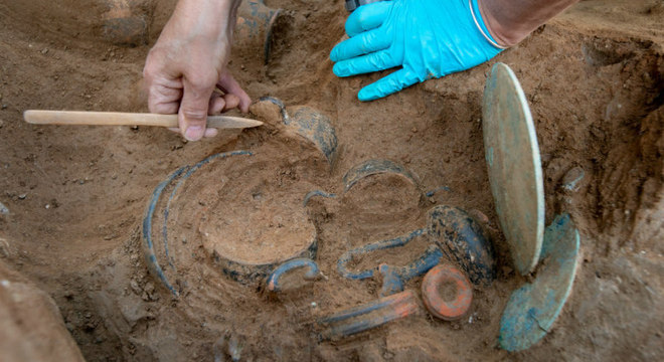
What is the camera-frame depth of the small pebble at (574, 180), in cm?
47.8
